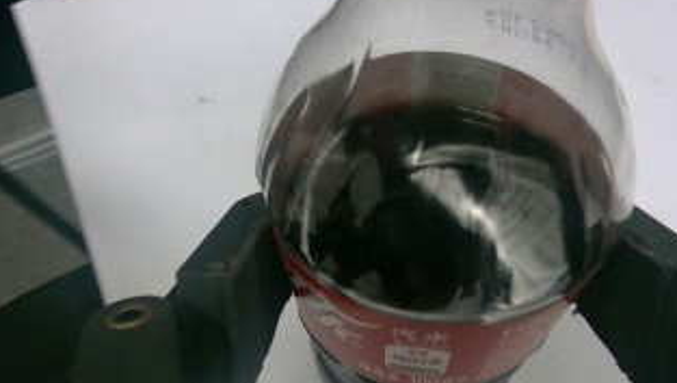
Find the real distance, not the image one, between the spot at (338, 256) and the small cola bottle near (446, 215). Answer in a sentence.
From the spot at (338, 256) to the small cola bottle near (446, 215) it is 1.7 centimetres.
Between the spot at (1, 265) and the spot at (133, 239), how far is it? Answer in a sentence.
distance from the spot at (133, 239) to the spot at (1, 265) is roughly 103.9 centimetres
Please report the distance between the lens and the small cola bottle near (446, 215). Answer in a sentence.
The camera is separated from the small cola bottle near (446, 215) by 6.5 centimetres.
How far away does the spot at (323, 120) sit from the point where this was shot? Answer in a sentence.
The photo places the spot at (323, 120) at a depth of 7.1 centimetres.
